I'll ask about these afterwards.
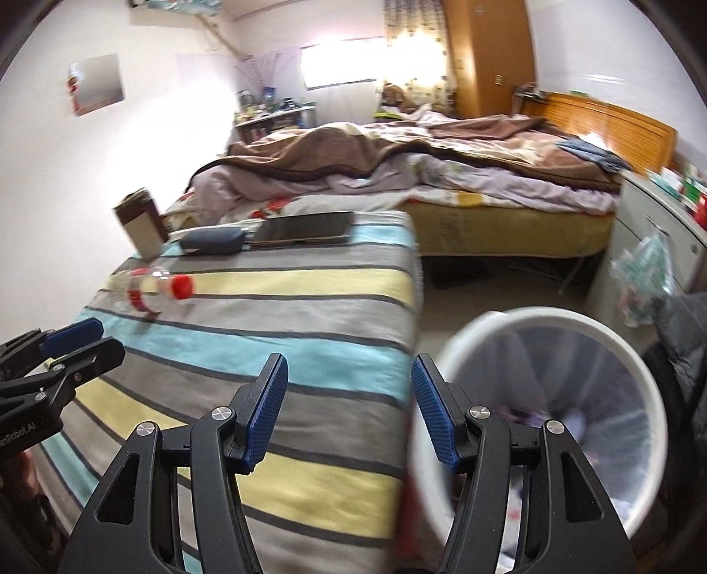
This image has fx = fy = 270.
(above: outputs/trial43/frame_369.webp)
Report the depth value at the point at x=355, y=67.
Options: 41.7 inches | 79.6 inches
79.6 inches
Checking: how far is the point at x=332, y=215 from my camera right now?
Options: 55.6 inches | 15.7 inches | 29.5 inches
15.7 inches
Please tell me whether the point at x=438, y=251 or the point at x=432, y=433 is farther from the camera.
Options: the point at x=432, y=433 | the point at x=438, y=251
the point at x=438, y=251
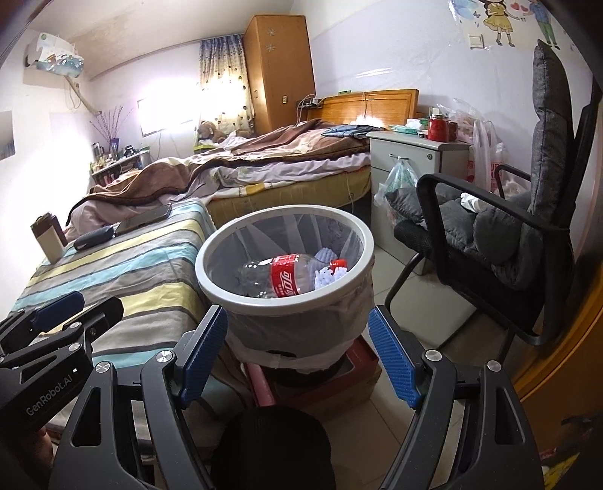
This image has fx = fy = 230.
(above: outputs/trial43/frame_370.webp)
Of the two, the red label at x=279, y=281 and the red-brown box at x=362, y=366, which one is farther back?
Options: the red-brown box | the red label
the red-brown box
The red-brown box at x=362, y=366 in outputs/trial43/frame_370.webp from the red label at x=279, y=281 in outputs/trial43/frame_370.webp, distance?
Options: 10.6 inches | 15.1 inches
10.6 inches
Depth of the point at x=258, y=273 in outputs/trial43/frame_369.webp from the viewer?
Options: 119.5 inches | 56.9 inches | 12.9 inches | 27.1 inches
12.9 inches
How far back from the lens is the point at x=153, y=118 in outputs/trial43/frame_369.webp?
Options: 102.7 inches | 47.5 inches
47.5 inches
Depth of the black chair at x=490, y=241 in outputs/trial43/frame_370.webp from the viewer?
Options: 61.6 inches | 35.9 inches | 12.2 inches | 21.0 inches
12.2 inches
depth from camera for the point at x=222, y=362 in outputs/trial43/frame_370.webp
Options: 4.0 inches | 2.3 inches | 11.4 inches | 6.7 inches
11.4 inches
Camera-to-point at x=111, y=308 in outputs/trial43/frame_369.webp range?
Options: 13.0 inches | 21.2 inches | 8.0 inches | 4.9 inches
13.0 inches
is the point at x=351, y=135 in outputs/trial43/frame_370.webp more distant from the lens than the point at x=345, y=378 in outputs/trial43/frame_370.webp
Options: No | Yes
Yes
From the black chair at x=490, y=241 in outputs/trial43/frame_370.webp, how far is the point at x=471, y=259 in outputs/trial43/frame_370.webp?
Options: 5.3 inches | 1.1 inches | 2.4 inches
2.4 inches
